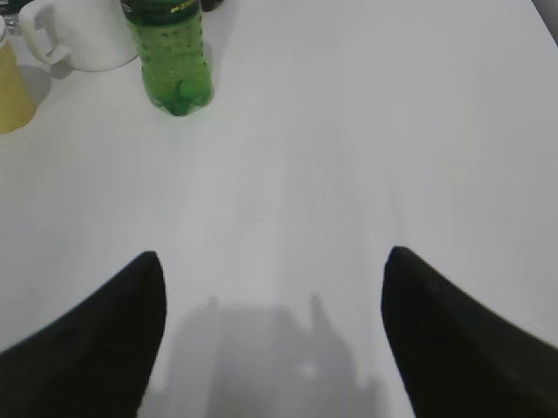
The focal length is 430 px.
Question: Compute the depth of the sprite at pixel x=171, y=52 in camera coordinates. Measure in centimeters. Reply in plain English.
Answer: In camera coordinates, the sprite at pixel x=171, y=52 has a depth of 29.8 centimeters.

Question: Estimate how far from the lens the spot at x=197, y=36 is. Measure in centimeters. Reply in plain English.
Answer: In camera coordinates, the spot at x=197, y=36 has a depth of 30.2 centimeters.

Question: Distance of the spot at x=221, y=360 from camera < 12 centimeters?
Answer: No.

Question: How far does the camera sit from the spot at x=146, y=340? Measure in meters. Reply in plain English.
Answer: From where the picture was taken, the spot at x=146, y=340 is about 0.105 meters away.

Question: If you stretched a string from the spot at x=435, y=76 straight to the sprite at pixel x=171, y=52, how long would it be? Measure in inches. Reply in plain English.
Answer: Between the spot at x=435, y=76 and the sprite at pixel x=171, y=52, the distance is 9.0 inches.

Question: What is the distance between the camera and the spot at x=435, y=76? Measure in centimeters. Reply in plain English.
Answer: The spot at x=435, y=76 has a depth from the camera of 38.1 centimeters.

